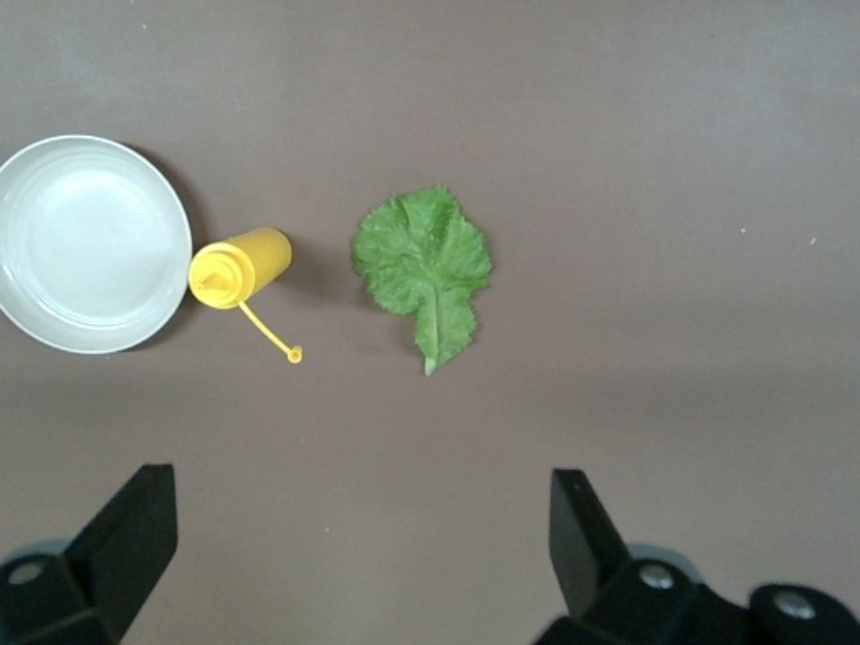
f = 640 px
(1) If the gripper slid straight sideways into the yellow squeeze bottle @ (232, 268), which side of the yellow squeeze bottle @ (232, 268), as the camera sees it, would take the hit, right or left?
Solution: Right
(2) If the picture were mirrored horizontally, on which side of the green lettuce leaf would the yellow squeeze bottle @ (232, 268) show up, right or left?
Solution: Right
